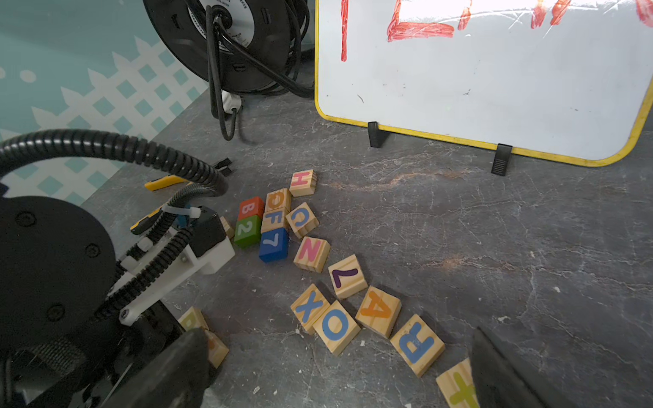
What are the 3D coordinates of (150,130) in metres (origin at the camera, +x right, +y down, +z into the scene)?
(-0.438, -0.174, 0.723)

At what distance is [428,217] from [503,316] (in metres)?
0.106

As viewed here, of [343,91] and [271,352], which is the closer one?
[271,352]

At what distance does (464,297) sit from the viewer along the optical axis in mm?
242

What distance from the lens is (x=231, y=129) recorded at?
1.724ft

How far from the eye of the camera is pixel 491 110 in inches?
11.05

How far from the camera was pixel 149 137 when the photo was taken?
2.374 ft

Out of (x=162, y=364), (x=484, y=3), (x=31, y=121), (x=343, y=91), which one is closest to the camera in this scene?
(x=162, y=364)

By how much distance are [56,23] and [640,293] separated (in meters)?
0.910

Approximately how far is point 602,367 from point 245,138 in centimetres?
51.7

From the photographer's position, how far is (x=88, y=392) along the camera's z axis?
7.82 inches

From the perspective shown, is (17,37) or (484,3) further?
(17,37)

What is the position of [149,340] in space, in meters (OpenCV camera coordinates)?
(-0.117, 0.084, 0.199)

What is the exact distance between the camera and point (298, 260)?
30.8cm

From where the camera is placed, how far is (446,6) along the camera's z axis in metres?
0.277

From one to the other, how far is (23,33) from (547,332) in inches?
34.12

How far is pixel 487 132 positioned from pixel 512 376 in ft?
0.878

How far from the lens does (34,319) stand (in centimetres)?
12.3

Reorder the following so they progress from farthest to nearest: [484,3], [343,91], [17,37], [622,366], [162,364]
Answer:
[17,37], [343,91], [484,3], [622,366], [162,364]

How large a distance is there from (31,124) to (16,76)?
0.266 ft

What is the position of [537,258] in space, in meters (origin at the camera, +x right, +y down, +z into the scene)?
(0.181, 0.043, 0.237)

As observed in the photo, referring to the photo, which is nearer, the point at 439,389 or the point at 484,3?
the point at 439,389

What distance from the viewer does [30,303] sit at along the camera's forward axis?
123 millimetres
